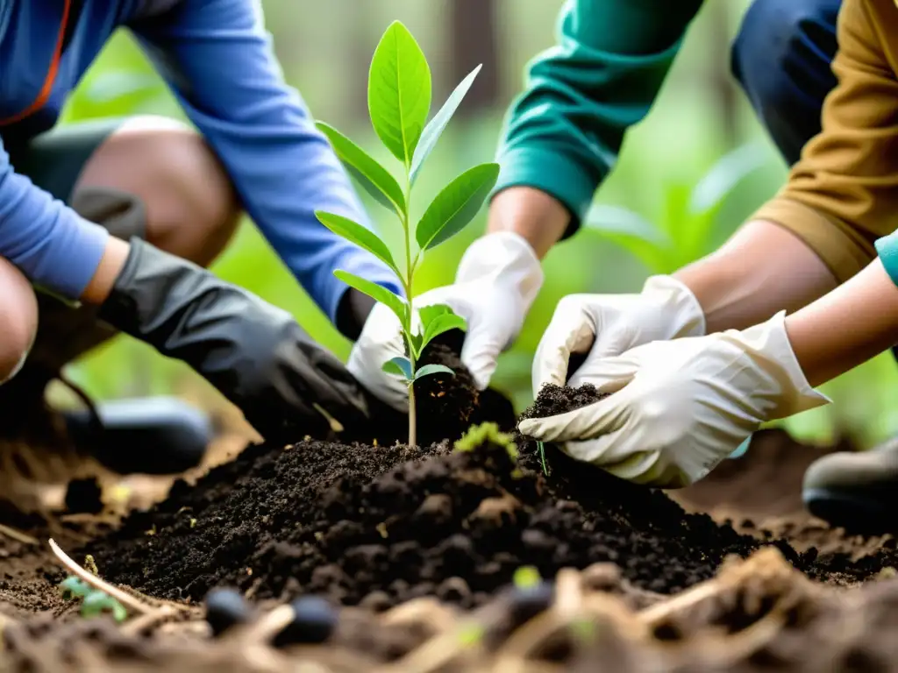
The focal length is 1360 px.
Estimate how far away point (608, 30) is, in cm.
107.4
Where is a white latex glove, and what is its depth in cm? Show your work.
Position in the image: (683, 403)
Edge pixels: (522, 433), (796, 365)
Size in pixels = √((796 - 522)² + (433 - 365)²) = 282 px
Real size ≈ 16.8 cm
Distance = focal length · real size / size in pixels = 1360 · 16.8 / 282 = 81.0 cm
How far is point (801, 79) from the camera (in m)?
1.088
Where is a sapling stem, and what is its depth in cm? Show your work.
Position in the image: (395, 194)
Edge pixels: (398, 22), (412, 445)
Size in pixels = √((412 - 398)² + (445 - 22)²) = 423 px
Real size ≈ 24.7 cm
Distance = focal length · real size / size in pixels = 1360 · 24.7 / 423 = 79.4 cm
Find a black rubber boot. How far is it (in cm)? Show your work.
Position in the image: (142, 435)
Edge pixels: (68, 432), (210, 439)
Size in pixels = √((210 - 68)² + (439 - 432)²) = 142 px
Real size ≈ 13.9 cm
Distance = focal length · real size / size in pixels = 1360 · 13.9 / 142 = 133.1 cm
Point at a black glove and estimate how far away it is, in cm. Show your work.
Position in the image: (233, 345)
Edge pixels: (120, 272), (363, 421)
Size in pixels = √((363 - 120)² + (421 - 272)²) = 285 px
Real size ≈ 20.9 cm
Distance = focal length · real size / size in pixels = 1360 · 20.9 / 285 = 99.7 cm
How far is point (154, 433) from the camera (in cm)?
132.3
